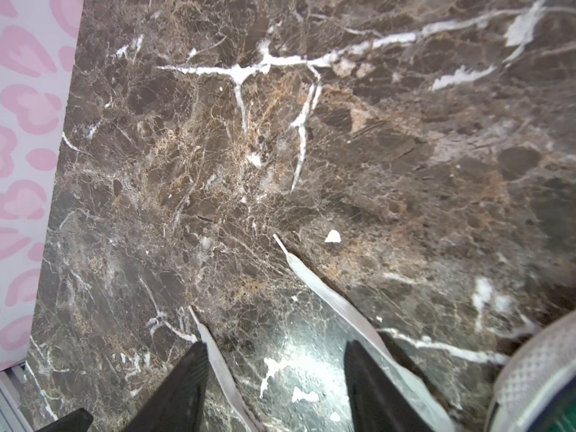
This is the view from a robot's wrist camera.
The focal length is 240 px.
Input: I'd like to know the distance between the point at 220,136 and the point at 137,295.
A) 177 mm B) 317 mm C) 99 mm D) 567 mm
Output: A) 177 mm
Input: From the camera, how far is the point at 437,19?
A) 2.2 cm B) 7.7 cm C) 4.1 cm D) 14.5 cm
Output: D) 14.5 cm
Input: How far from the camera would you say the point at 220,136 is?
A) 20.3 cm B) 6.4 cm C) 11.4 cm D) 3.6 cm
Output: A) 20.3 cm
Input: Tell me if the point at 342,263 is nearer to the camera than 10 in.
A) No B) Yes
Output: B) Yes
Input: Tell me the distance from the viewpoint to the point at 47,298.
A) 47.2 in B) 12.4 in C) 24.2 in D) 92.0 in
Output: B) 12.4 in
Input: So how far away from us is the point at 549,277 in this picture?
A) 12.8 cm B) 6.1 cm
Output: A) 12.8 cm
